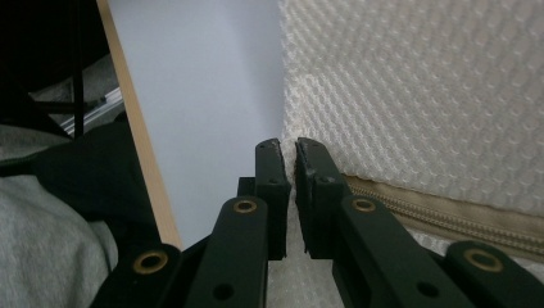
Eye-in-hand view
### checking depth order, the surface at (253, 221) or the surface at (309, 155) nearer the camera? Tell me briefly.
The surface at (253, 221) is the nearer one.

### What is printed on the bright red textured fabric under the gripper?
The textured fabric isn't red; it's a plain off-white with no print visible.

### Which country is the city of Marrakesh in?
Marrakesh is in Morocco.

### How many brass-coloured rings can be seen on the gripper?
Four.

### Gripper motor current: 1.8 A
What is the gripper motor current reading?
1.8 A.

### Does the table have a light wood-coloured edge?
Yes, it does.

